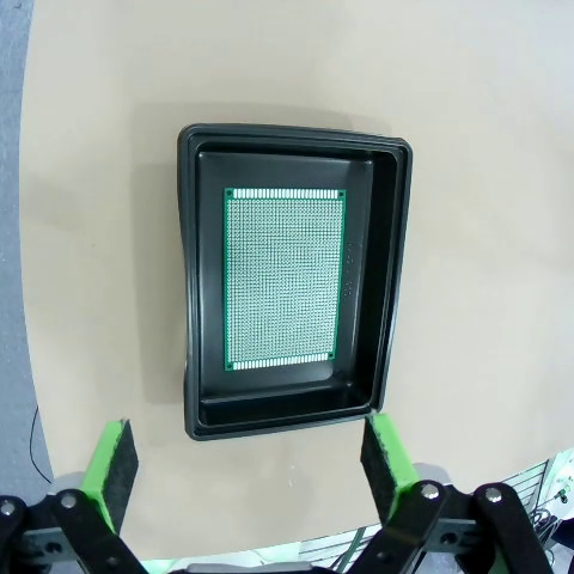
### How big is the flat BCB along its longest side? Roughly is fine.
Approx. 12 centimeters.

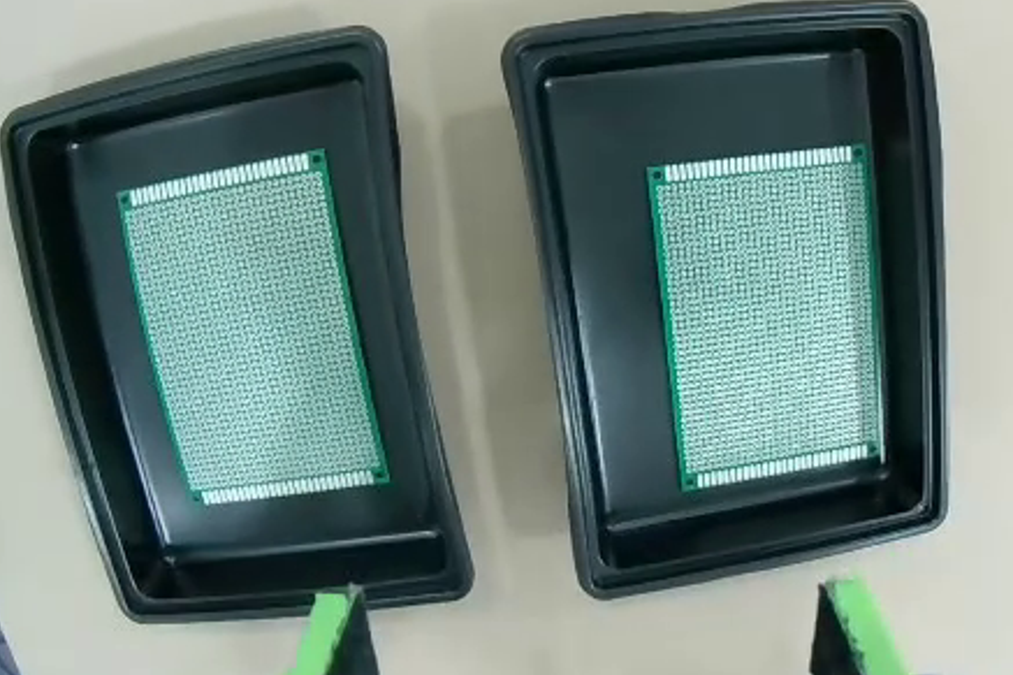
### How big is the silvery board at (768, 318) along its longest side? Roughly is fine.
Approx. 12 centimeters.

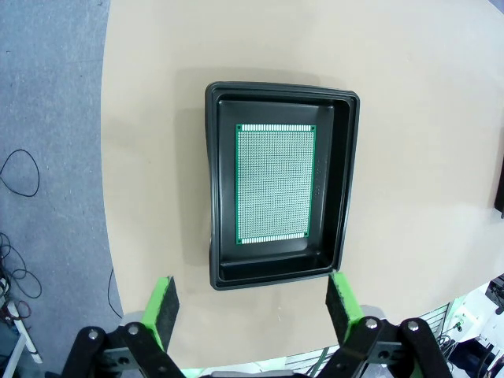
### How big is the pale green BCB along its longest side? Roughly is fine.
Approx. 12 centimeters.

